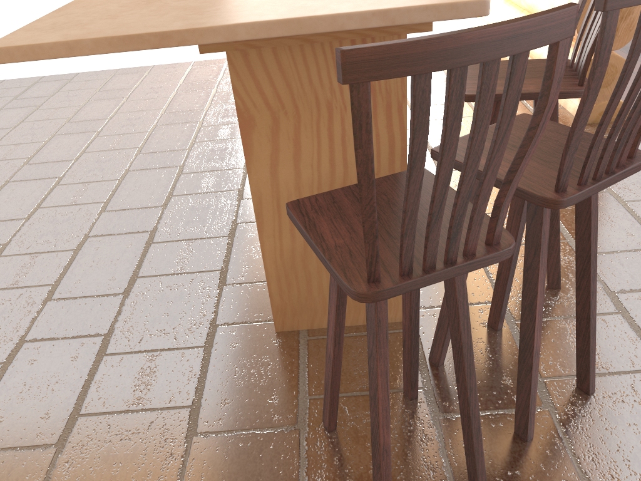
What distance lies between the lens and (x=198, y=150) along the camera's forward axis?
3904 mm

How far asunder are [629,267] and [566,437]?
1.01 m

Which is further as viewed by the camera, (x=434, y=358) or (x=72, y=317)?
(x=72, y=317)

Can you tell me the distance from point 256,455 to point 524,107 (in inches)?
129

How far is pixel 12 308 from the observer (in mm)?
2543

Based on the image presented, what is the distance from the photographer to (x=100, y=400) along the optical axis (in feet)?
6.65

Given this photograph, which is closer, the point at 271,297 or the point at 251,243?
the point at 271,297

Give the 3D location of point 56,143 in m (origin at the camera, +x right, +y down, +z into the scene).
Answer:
(-2.03, -0.74, 4.26)

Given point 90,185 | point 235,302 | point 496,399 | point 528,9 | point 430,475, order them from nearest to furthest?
1. point 430,475
2. point 496,399
3. point 235,302
4. point 90,185
5. point 528,9

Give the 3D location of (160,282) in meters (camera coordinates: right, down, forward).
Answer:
(-0.75, 0.20, 2.61)

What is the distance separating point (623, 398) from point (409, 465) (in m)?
0.76

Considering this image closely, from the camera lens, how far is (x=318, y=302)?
7.13 feet

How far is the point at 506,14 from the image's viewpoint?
4851 mm

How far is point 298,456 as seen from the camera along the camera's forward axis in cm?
175

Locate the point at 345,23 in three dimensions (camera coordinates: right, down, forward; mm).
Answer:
(57, -500, 1280)

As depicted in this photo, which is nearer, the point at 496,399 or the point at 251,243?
the point at 496,399

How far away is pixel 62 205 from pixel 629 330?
10.0 ft

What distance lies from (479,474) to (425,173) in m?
0.84

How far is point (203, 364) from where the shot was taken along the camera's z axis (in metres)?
2.13

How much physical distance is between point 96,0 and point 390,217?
122 centimetres

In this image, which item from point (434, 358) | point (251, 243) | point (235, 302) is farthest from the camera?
point (251, 243)

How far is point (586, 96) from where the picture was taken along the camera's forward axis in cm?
112

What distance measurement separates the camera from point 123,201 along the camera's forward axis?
3.34 meters
